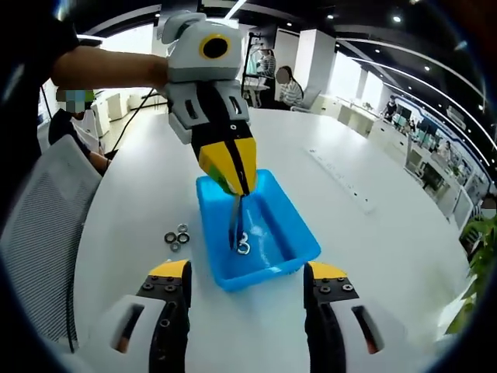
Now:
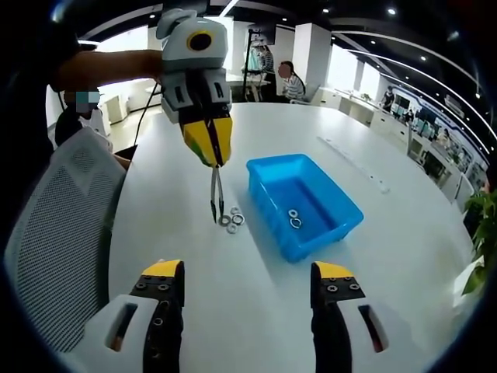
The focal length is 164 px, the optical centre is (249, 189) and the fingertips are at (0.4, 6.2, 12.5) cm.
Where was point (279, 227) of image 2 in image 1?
[213, 253]
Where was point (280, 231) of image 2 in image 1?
[214, 258]
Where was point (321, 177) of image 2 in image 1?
[280, 197]
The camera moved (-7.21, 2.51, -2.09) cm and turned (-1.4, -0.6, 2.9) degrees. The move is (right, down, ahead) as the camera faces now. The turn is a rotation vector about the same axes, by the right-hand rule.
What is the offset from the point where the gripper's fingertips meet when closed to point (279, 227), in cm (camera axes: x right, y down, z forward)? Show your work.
Match in image 1: (213, 253)
Lens distortion: small
With the camera's turn undone = (213, 253) rotated by (1.4, 0.6, -2.9) degrees = (218, 250)
Parallax in x = 218 − 279 = -61 px
Pixels from centre = 218 − 249 = -31 px
Depth = (focal length × move right − pixels from centre × move ahead) / parallax = (164 × (-7.21) − (-31) × (-2.09)) / (-61) = (-1182.44 − 64.79) / (-61) = -1247.23 / (-61) = 20.4 cm
Right of the camera = (x − centre x) × depth / focal length = (279 − 249) × 20.4 / 164 = 3.7 cm
Down from the camera = (y − centre y) × depth / focal length = (227 − 189) × 20.4 / 164 = 4.7 cm
Offset = (right, down, depth) − fingertips = (3.7, 4.7, 20.4) − (0.4, 6.2, 12.5) = (3.3, -1.5, 7.9) cm
Is that point where the fingertips would close? no
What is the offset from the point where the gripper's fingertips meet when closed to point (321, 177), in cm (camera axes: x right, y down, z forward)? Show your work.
Match in image 1: (280, 197)
Lens distortion: too large to triangulate
Depth by eye ≈ 26.2 cm
Right of the camera ≈ 12.2 cm
Down from the camera ≈ -2.1 cm
Offset = (right, down, depth) − fingertips = (12.2, -2.1, 26.2) − (0.4, 6.2, 12.5) = (11.8, -8.3, 13.7) cm
Is that point where the fingertips would close? no
